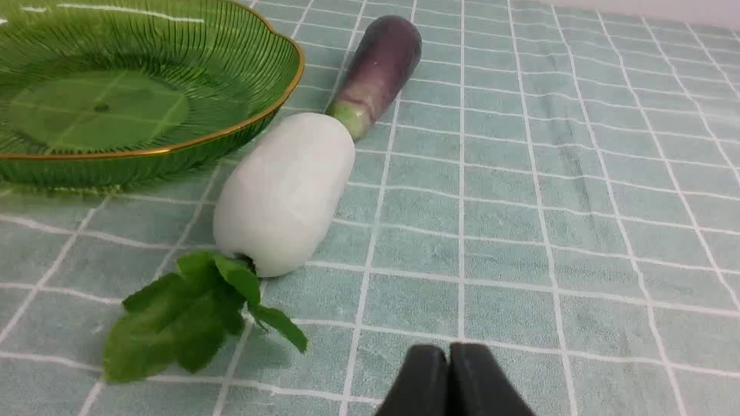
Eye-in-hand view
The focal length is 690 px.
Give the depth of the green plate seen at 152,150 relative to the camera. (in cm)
Maybe 35.6 cm.
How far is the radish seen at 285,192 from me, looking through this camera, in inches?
12.6 in from the camera.
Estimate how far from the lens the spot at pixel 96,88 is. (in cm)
The depth is 47.8 cm.
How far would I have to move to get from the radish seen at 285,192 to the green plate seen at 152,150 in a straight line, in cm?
Somewhere around 8.0 cm.
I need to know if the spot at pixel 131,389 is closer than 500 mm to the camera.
Yes
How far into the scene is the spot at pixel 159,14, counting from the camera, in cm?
Maybe 52.1 cm.
